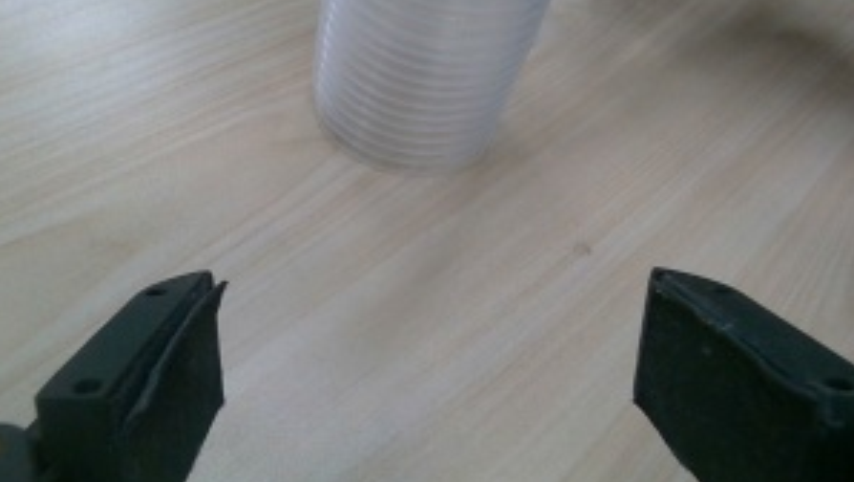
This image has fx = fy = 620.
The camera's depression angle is 52 deg.
